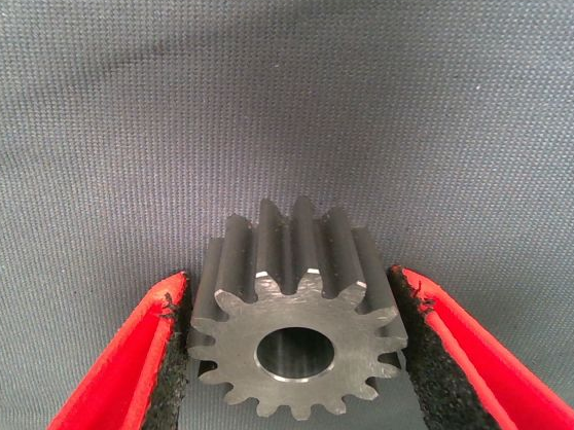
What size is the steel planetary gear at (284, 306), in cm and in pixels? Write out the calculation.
Actual span ≈ 4.0 cm
Edges: (198, 286), (406, 336)
Apparent span = √((406 - 198)² + (336 - 286)²) = 214 px
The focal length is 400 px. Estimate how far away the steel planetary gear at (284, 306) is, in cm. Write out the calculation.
Distance = focal length · actual span / apparent span = 400 · 4.0 / 214 = 7.5 cm
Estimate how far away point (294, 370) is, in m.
0.077
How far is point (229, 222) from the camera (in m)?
0.087
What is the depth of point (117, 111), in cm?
7.6
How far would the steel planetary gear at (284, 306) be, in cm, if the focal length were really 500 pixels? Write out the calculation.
Distance = focal length · actual span / apparent span = 500 · 4.0 / 214 = 9.3 cm
